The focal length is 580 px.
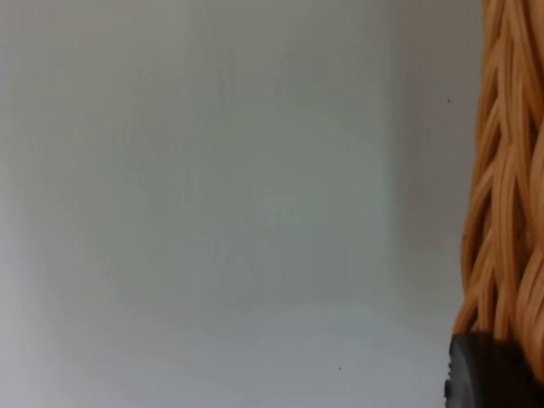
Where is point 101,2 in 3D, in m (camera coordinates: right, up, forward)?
(-0.061, 0.072, 0.212)

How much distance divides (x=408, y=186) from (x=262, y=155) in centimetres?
7.6

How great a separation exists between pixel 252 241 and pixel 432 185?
0.09 meters

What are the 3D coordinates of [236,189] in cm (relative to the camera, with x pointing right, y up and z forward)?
(-1.5, 0.6, 24.7)

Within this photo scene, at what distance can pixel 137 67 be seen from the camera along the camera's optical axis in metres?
0.22

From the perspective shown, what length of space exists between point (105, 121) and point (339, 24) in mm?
103

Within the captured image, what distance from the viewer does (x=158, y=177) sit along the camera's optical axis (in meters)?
0.23

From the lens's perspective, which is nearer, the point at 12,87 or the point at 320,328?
the point at 12,87

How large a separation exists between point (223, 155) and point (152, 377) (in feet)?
0.33

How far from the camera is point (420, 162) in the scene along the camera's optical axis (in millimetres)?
274

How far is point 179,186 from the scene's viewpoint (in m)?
0.24

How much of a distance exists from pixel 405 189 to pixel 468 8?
85 mm

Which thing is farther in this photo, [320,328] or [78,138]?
[320,328]

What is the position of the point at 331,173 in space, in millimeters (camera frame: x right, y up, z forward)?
(27, 14, 259)

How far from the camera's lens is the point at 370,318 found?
0.29m

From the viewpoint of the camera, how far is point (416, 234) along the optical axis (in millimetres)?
283

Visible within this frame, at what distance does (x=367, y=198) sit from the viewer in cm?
26.9

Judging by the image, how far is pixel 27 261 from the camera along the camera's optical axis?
226 mm

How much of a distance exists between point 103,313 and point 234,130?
93mm

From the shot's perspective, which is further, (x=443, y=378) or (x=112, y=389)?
(x=443, y=378)

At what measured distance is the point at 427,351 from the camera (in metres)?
0.30
